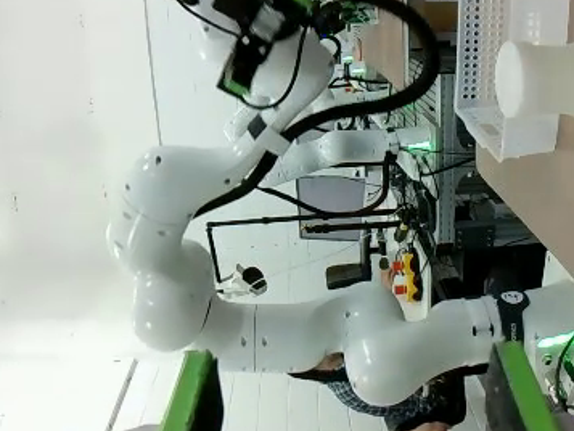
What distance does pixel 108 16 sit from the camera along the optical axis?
13.497ft

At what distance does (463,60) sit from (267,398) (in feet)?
9.39

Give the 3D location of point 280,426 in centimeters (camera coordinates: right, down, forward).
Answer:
(-4.7, 117.0, 309.4)

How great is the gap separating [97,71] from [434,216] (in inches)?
125.11

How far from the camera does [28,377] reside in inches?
135.35

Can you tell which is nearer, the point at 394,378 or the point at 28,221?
the point at 394,378

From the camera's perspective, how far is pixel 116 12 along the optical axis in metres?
4.12

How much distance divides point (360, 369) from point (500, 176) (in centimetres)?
36.7

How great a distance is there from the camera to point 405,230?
2.33 metres

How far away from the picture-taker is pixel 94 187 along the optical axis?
4.55 meters

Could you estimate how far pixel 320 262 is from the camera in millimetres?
5008

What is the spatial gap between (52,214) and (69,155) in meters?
0.52

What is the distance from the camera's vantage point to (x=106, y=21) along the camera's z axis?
4130 mm

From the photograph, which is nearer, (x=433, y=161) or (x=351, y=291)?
(x=351, y=291)

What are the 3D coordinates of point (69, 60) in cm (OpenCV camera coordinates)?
(-167.0, -117.5, 415.6)

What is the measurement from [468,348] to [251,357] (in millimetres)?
344

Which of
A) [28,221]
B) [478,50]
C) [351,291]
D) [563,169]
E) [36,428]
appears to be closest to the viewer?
[563,169]

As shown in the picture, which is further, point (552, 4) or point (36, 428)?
point (36, 428)

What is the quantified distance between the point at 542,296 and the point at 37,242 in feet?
14.58

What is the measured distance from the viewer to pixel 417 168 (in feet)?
6.58

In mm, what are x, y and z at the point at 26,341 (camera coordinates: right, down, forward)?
(-1843, 881, 3778)

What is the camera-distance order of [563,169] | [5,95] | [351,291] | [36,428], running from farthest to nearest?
1. [5,95]
2. [36,428]
3. [351,291]
4. [563,169]

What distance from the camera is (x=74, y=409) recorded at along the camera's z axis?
322.6 centimetres
